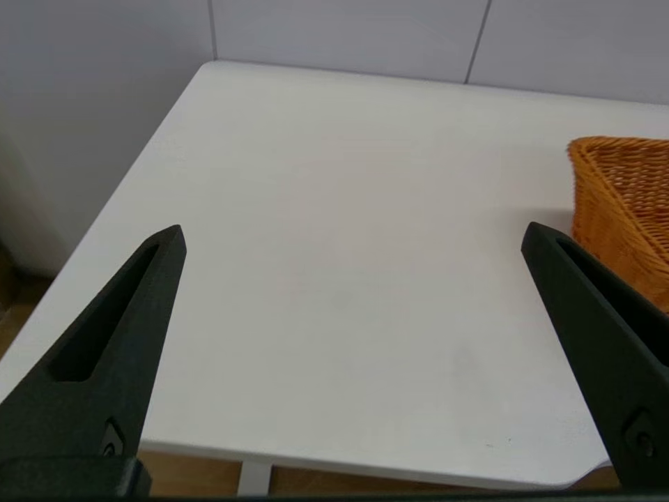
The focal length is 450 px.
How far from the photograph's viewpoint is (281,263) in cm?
41.1

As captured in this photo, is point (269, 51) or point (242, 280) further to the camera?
point (269, 51)

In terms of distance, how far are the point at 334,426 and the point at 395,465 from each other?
4.7 cm

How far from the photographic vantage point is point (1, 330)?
120.7 centimetres

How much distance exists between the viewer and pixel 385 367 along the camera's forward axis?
34.3 cm

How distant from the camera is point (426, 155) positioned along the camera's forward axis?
1.833 ft

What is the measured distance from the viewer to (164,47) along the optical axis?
72.8 centimetres

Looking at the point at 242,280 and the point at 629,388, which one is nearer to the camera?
the point at 629,388

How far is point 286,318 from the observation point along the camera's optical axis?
36.8 cm

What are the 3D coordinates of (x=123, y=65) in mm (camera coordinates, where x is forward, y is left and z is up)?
(760, 359, 317)

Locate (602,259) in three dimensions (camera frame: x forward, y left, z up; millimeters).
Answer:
(404, -240, -8)

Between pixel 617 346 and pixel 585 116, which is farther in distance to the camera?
pixel 585 116

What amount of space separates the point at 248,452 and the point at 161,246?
229 mm

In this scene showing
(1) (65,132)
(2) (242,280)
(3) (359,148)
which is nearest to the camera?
(2) (242,280)

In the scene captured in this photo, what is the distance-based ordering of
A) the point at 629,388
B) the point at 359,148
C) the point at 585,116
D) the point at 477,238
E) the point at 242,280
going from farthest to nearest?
the point at 585,116, the point at 359,148, the point at 477,238, the point at 242,280, the point at 629,388

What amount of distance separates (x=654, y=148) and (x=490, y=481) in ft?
1.17

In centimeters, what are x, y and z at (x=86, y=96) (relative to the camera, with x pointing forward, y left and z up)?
(81.2, 45.4, 28.2)

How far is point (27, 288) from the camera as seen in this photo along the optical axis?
1294mm

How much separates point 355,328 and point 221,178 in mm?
240

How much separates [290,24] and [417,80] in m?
0.21

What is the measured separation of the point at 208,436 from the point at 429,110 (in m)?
0.52

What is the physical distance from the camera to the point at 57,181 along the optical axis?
97.8 centimetres

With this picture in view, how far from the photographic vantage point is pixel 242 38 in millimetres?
704
